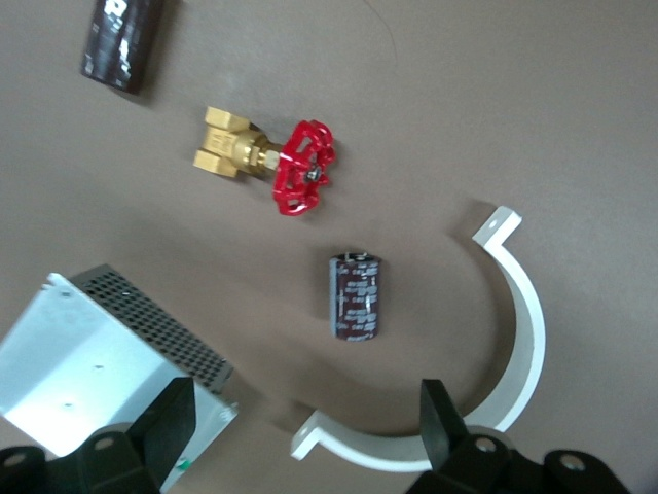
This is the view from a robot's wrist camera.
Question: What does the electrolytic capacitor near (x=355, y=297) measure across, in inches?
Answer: 1.1 in

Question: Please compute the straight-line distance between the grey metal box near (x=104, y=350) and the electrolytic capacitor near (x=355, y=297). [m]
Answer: 0.146 m

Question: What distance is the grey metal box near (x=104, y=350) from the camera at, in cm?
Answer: 22.6 cm

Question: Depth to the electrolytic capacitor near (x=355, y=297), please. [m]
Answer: 0.227 m

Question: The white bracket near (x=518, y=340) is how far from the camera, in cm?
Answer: 24.9 cm

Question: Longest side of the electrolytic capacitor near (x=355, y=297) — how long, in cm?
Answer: 5.1 cm

